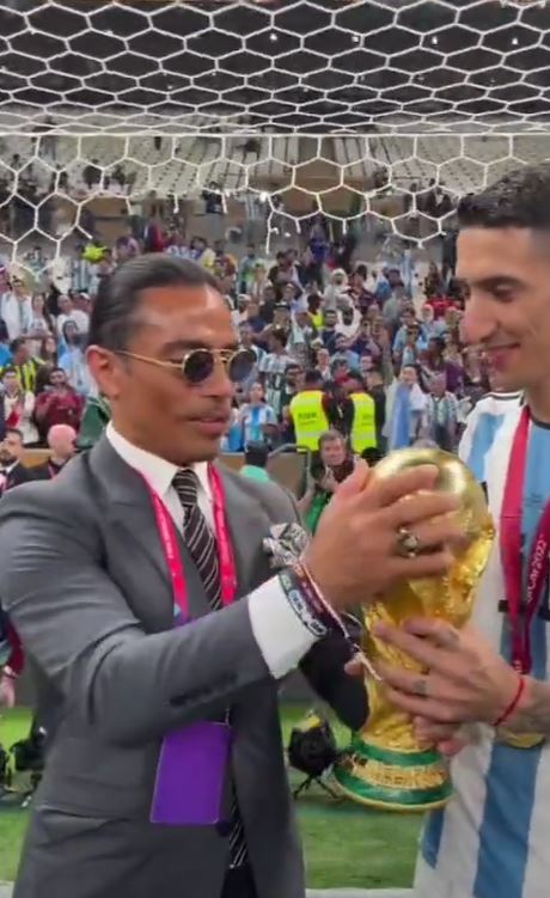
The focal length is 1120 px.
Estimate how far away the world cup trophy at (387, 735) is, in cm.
108.1
